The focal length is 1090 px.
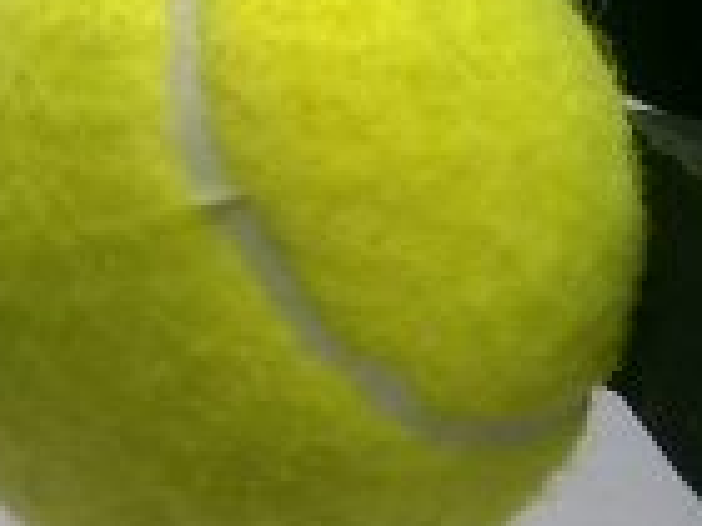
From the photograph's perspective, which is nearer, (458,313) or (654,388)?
(458,313)

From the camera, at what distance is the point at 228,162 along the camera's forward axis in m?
0.079

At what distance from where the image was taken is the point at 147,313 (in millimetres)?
81

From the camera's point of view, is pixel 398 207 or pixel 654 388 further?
pixel 654 388

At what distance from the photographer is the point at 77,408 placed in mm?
86

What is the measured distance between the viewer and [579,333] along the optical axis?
0.310 ft

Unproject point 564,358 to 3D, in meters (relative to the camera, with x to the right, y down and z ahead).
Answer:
(0.017, 0.008, 0.094)

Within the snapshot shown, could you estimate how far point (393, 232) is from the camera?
8.2 centimetres

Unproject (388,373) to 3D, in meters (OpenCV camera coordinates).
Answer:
(0.003, 0.008, 0.085)

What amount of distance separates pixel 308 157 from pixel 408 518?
0.032 metres

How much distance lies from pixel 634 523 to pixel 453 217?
0.313 m

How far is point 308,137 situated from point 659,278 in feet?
0.136

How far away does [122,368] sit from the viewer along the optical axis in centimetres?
8.3

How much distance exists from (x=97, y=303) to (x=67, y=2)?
0.024 m

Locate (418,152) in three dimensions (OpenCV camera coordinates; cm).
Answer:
(0.5, -0.8, 8.2)

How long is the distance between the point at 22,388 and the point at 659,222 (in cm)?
5.9

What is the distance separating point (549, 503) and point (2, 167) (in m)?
0.314

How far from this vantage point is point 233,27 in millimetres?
80

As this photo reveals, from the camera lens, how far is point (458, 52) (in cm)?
8.6

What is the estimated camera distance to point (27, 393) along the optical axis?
0.087 m

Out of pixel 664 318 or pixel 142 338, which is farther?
pixel 664 318
